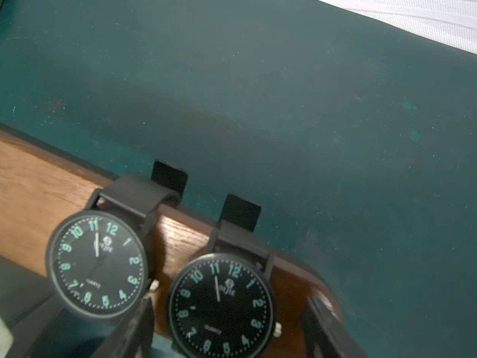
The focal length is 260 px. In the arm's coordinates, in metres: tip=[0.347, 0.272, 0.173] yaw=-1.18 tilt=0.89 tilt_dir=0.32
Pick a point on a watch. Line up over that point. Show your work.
Watch: pixel (222, 312)
Where the gripper would land: (226, 314)
Error right in the image ≈ -0.002 m
Error up in the image ≈ 0.001 m
Image right, in the arm's axes = (cos(yaw), sin(yaw)) = (cos(-1.18), sin(-1.18)) = (0.381, -0.925)
Image up, in the arm's axes = (-sin(yaw), cos(yaw)) = (0.925, 0.381)
Move = error right * image right + error up * image up = -0.002 * (0.381, -0.925) + 0.001 * (0.925, 0.381) = (0.000, 0.002) m
New position = tip + move = (0.347, 0.272) + (0.000, 0.002) = (0.347, 0.274) m
Length of the move = sqrt(0.000^2 + 0.002^2) = 0.002 m
Lined up before the move (within 0.02 m)? 0.002 < 0.02, so yes
